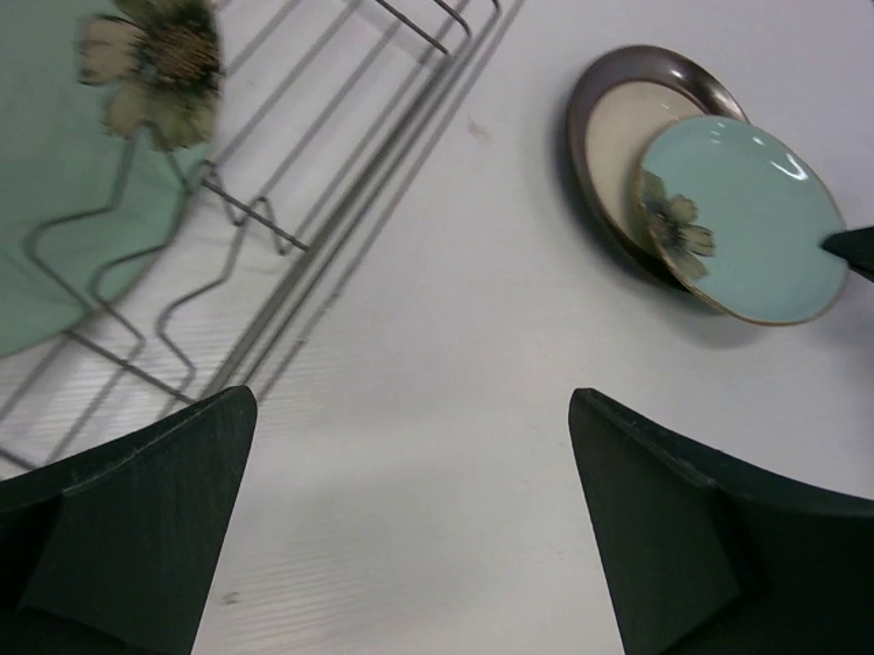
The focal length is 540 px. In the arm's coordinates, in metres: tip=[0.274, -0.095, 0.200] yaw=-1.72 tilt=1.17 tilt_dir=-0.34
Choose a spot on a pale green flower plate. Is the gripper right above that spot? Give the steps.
Pale green flower plate: pixel (739, 214)
Where the gripper would land: (296, 433)
Offset right in the image ≈ 0.354 m
Offset up in the image ≈ 0.191 m
Image right, in the arm's axes = (cos(yaw), sin(yaw)) = (cos(-1.72), sin(-1.72)) = (-0.149, -0.989)
Image up, in the arm's axes = (-sin(yaw), cos(yaw)) = (0.989, -0.149)
Move = offset right · image right + offset up · image up = 0.354 · (-0.149, -0.989) + 0.191 · (0.989, -0.149) = (0.136, -0.379) m
Target = tip + move = (0.274, -0.095) + (0.136, -0.379) = (0.410, -0.474) m
Length of the move = √(0.136² + (-0.379)²) = 0.403 m
Lined up (within 0.02 m)? 0.403 ≥ 0.02, so no
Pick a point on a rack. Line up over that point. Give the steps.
Rack: pixel (329, 133)
Where the gripper would land: (296, 433)
Offset right in the image ≈ 0.008 m
Offset up in the image ≈ 0.197 m
Image right, in the arm's axes = (cos(yaw), sin(yaw)) = (cos(-1.72), sin(-1.72)) = (-0.149, -0.989)
Image up, in the arm's axes = (-sin(yaw), cos(yaw)) = (0.989, -0.149)
Move = offset right · image right + offset up · image up = 0.008 · (-0.149, -0.989) + 0.197 · (0.989, -0.149) = (0.194, -0.037) m
Target = tip + move = (0.274, -0.095) + (0.194, -0.037) = (0.468, -0.132) m
Length of the move = √(0.194² + (-0.037)²) = 0.197 m
Lined up before the move (within 0.02 m)? 0.197 ≥ 0.02, so no
